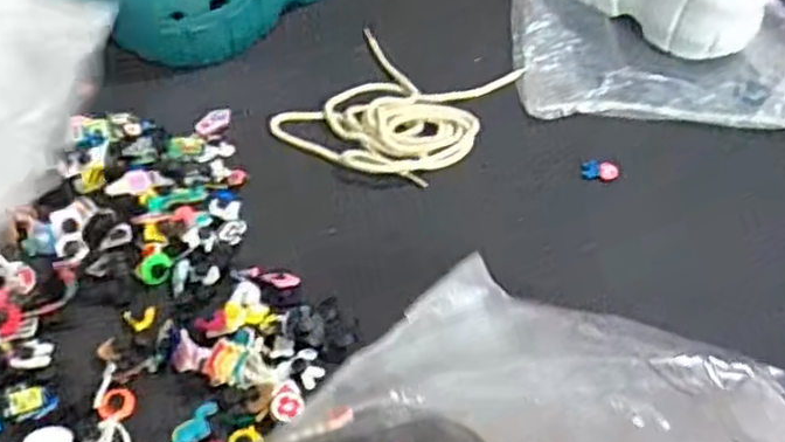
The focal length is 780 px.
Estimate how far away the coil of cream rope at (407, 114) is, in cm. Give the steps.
Edge pixels: (269, 128), (522, 70)
Physical size ≈ 23.3 cm
Apparent size = √((522 - 269)² + (128 - 70)²) = 260 px
Depth = focal length · physical size / apparent size = 780 · 23.3 / 260 = 69.9 cm
